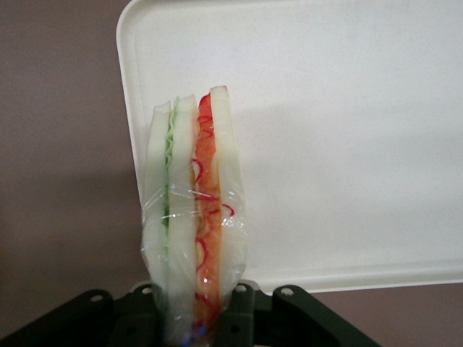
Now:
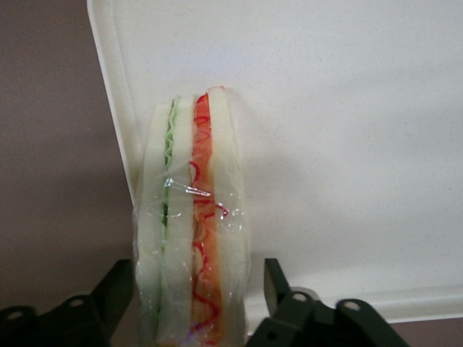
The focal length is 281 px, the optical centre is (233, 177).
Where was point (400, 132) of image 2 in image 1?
[345, 147]
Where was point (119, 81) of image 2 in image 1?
[134, 92]
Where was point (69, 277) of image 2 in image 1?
[76, 248]
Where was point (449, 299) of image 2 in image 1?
[375, 275]
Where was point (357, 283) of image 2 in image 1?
[308, 261]
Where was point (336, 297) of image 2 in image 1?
[292, 271]
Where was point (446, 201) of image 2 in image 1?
[376, 201]
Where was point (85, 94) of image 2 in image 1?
[105, 99]
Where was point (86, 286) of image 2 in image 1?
[91, 256]
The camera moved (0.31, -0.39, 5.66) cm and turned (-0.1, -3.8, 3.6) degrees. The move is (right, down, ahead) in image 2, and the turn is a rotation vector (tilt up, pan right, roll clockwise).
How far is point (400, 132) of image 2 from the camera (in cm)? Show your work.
In image 1: (345, 147)
Lens distortion: small
Without the rotation = (345, 147) rotated by (0.1, 3.8, -3.6) degrees = (365, 138)
Shift in x = 365 - 400 = -35 px
Pixels from centre = 365 - 233 = 132 px
Depth = (focal length × move right - pixels from centre × move ahead) / shift = (281 × 0.31 - 132 × 5.66) / (-35) = (87.11 - 747.12) / (-35) = -660.01 / (-35) = 18.9 cm
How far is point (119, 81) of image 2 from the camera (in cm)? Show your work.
In image 1: (134, 92)
Lens distortion: small
Without the rotation = (134, 92) rotated by (0.1, 3.8, -3.6) degrees = (149, 99)
Shift in x = 149 - 119 = 30 px
Pixels from centre = 149 - 233 = -84 px
Depth = (focal length × move right - pixels from centre × move ahead) / shift = (281 × 0.31 - (-84) × 5.66) / 30 = (87.11 - (-475.44)) / 30 = 562.55 / 30 = 18.8 cm
